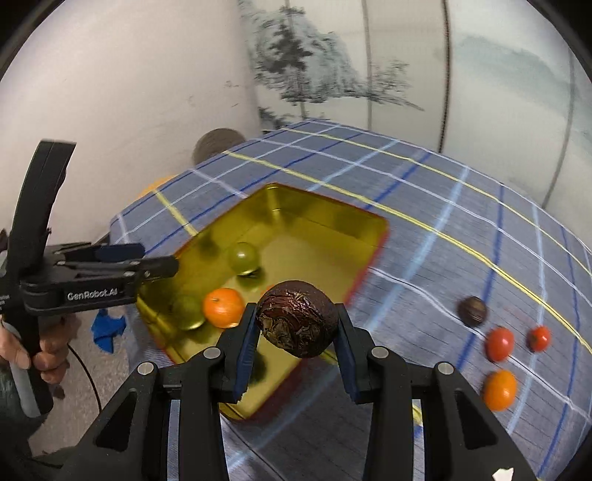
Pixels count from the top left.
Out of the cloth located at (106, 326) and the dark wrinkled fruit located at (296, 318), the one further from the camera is the cloth.
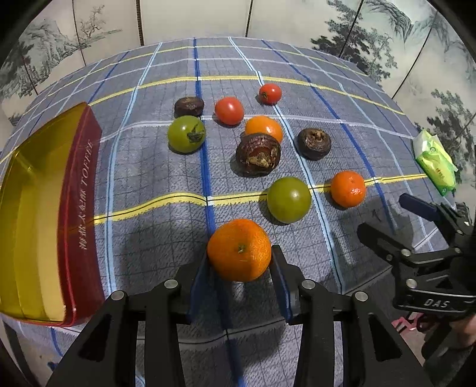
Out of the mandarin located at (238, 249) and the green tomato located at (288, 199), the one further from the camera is the green tomato.
